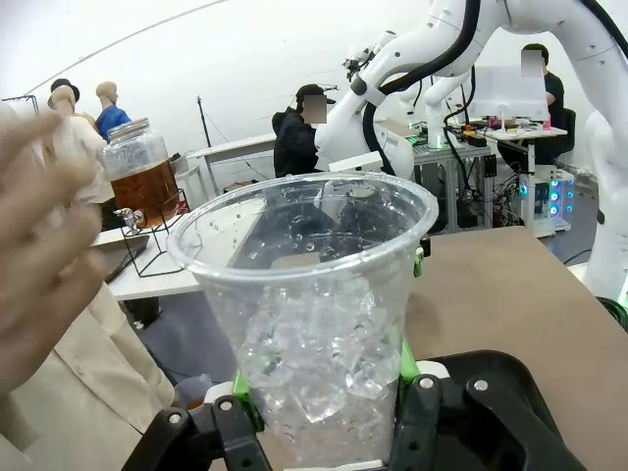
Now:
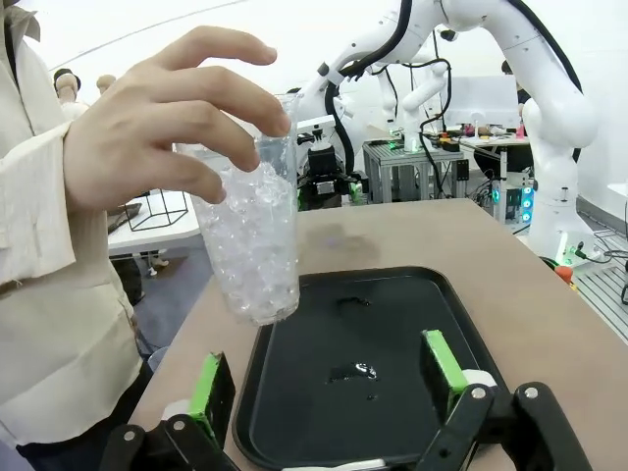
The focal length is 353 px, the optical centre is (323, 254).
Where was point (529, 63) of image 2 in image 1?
[604, 78]
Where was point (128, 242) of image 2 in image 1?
[136, 294]
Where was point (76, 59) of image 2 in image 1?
[71, 67]
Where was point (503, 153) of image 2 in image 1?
[531, 146]
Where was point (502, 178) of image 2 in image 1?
[531, 172]
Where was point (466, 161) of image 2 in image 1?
[493, 156]
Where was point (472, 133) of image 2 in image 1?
[498, 126]
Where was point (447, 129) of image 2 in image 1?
[470, 120]
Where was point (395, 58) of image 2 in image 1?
[450, 71]
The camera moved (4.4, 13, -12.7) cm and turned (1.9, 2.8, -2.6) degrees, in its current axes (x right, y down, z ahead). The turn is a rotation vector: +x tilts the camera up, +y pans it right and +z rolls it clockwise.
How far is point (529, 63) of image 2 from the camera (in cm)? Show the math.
In image 1: (604, 78)
Lens distortion: too large to triangulate
Estimated depth ≈ 55.7 cm
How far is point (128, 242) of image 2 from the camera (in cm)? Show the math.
In image 1: (136, 294)
Lens distortion: too large to triangulate
Estimated depth ≈ 85.0 cm
